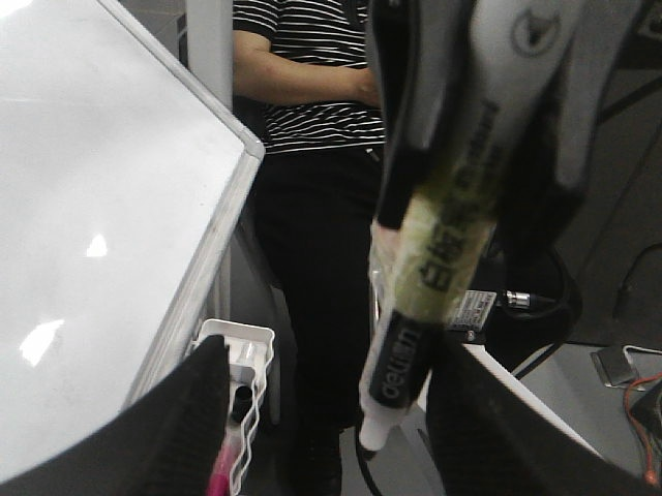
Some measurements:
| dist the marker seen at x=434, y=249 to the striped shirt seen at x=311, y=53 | 101.8 cm |
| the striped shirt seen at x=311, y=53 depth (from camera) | 104.1 cm |
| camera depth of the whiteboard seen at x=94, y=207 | 30.3 cm |
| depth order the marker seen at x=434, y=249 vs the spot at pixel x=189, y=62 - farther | the spot at pixel x=189, y=62 |
